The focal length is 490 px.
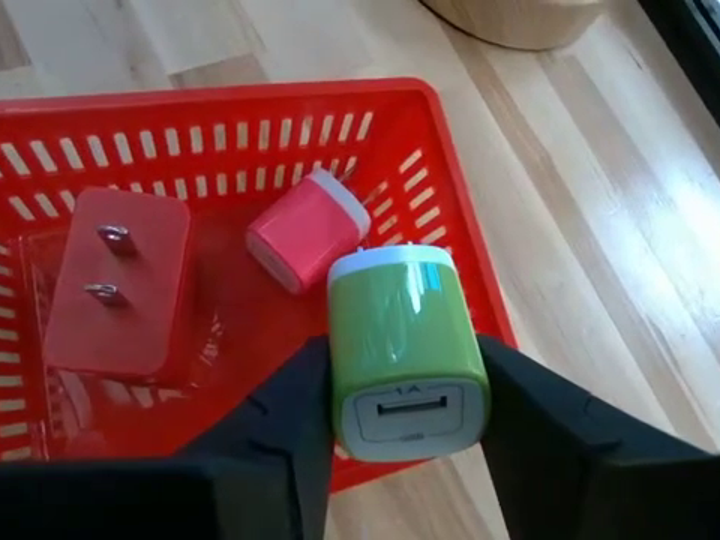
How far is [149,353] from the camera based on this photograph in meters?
0.12

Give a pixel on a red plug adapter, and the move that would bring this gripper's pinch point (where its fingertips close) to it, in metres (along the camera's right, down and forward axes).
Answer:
(116, 293), offset (-0.071, -0.013, 0.008)

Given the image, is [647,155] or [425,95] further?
[647,155]

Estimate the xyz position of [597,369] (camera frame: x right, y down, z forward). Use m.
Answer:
(0.106, 0.044, 0.213)

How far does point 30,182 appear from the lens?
0.469ft

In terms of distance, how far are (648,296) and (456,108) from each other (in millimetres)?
129

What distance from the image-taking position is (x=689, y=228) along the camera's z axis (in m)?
0.25

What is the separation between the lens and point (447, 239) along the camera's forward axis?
6.28 inches

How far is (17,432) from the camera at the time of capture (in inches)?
5.64

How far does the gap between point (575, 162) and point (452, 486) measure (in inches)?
6.49

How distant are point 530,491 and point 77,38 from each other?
0.722ft

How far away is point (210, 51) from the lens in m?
0.20

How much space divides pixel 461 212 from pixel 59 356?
4.54 inches

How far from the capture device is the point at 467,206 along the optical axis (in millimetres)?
153

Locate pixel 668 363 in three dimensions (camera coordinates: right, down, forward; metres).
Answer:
(0.144, 0.044, 0.223)

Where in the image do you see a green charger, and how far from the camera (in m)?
[407, 360], 0.081 m

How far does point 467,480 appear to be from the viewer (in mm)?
186

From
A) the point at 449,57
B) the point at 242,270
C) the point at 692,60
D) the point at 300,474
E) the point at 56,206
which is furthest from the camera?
the point at 692,60

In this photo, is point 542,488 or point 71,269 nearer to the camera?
point 542,488
